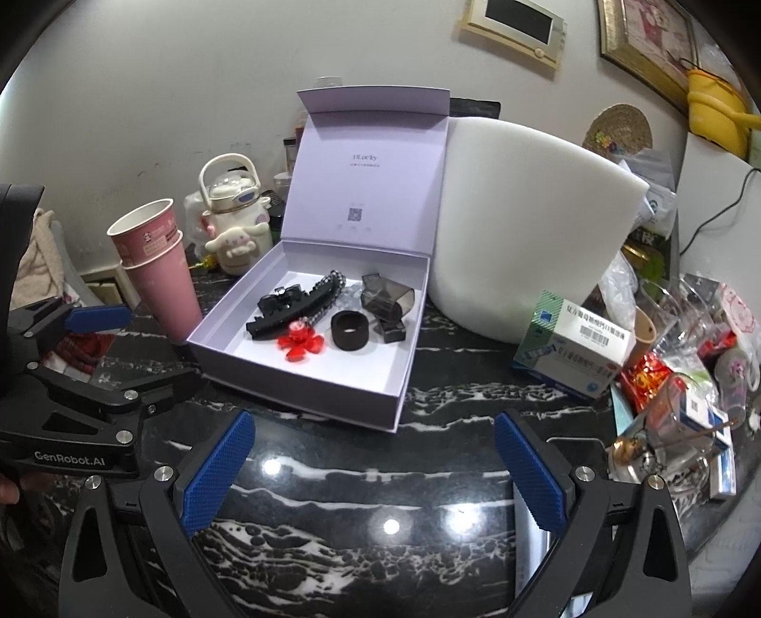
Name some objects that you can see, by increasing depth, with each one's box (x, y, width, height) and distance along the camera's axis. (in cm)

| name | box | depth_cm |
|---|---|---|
| pink paper cup | [107, 199, 72, 68] | 21.7 |
| white foam roll | [429, 118, 219, 225] | 24.3 |
| pink paper cup | [122, 232, 80, 113] | 26.3 |
| red flower hair clip | [277, 320, 47, 42] | 31.9 |
| black ring | [331, 310, 38, 41] | 34.5 |
| lavender gift box | [188, 86, 261, 346] | 37.9 |

